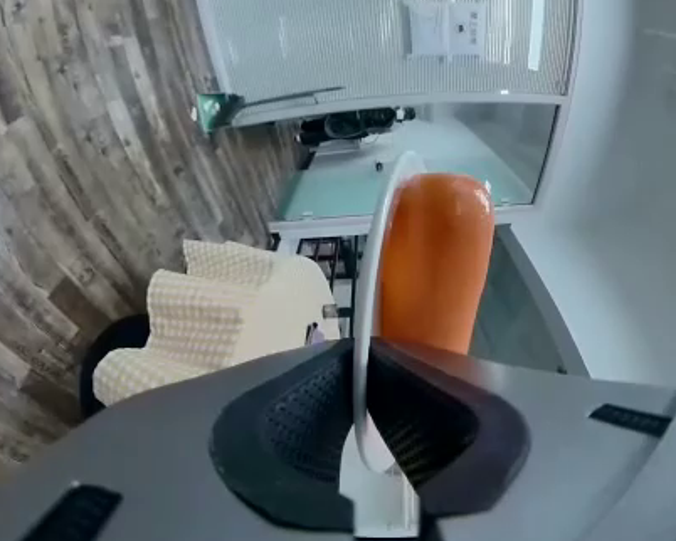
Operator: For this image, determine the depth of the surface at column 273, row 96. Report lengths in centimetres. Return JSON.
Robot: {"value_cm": 126.5}
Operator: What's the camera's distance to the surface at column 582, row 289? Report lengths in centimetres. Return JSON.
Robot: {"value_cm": 124.0}
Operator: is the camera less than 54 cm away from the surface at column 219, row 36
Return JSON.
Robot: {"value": false}
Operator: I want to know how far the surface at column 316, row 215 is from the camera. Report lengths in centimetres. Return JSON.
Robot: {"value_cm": 199.5}
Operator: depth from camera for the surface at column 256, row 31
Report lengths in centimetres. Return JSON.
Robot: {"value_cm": 97.7}
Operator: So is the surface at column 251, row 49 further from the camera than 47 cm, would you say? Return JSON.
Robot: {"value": true}
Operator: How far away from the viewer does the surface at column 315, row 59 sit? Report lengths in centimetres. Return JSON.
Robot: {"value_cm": 108.2}
